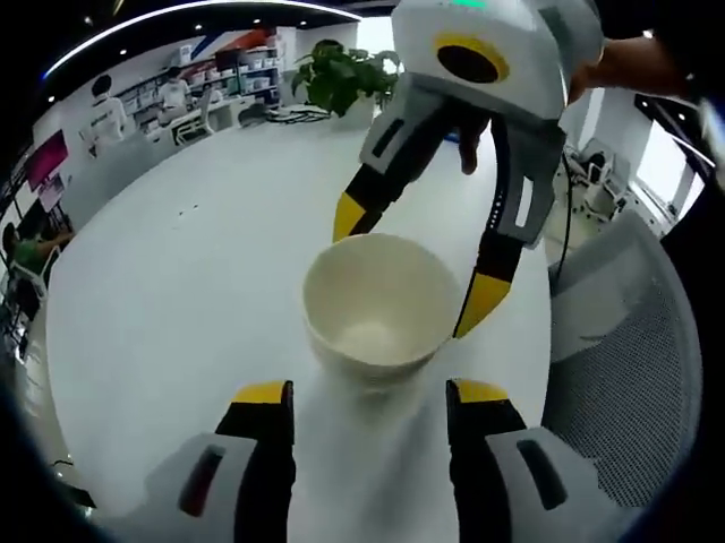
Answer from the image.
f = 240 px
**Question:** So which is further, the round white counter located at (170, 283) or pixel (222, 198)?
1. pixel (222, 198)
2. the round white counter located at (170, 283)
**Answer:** 1

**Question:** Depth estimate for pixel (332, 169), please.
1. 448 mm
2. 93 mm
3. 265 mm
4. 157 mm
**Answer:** 1

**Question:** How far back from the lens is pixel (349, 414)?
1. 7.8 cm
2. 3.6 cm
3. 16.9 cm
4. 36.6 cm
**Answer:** 3

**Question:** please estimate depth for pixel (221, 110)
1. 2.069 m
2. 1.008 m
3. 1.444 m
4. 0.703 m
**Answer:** 1

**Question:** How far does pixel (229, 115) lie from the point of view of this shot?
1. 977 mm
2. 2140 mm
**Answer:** 2

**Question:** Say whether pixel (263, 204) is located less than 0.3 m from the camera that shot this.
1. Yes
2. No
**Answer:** 2

